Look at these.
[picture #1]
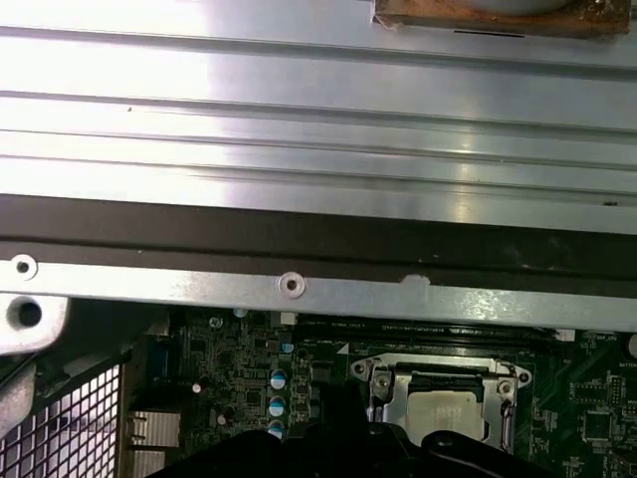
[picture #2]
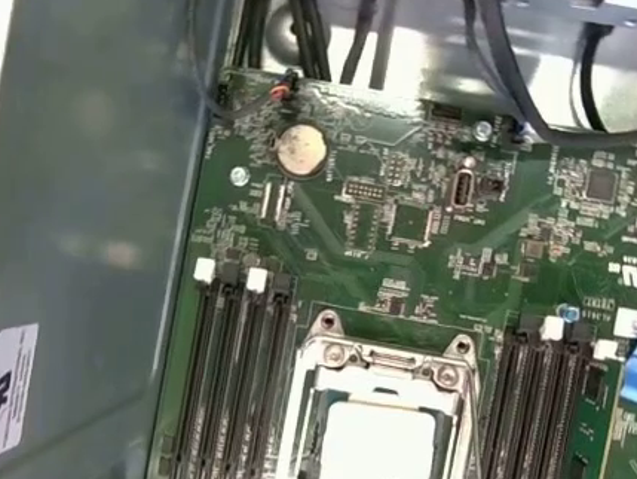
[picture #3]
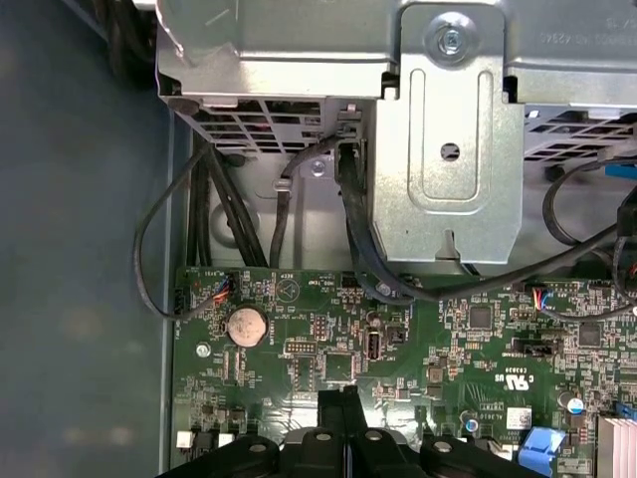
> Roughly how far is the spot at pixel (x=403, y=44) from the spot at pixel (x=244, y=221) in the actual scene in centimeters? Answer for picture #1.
22.2
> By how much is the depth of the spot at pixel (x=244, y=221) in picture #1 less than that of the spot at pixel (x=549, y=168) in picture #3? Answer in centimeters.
15.1
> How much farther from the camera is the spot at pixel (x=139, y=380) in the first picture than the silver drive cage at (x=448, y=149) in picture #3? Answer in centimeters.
7.2
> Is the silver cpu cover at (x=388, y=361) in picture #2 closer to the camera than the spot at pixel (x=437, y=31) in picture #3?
No.
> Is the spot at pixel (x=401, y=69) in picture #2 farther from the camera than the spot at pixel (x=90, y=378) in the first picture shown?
Yes.
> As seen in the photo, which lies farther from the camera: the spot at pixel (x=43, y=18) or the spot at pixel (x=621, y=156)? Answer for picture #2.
spot at pixel (x=621, y=156)
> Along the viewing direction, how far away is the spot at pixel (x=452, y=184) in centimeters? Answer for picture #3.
12.7
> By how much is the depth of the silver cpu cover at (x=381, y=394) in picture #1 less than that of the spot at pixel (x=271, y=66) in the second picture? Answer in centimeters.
4.8
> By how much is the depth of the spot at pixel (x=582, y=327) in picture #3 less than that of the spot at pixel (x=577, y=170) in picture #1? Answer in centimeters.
5.0
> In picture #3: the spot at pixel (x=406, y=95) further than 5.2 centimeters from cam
Yes.
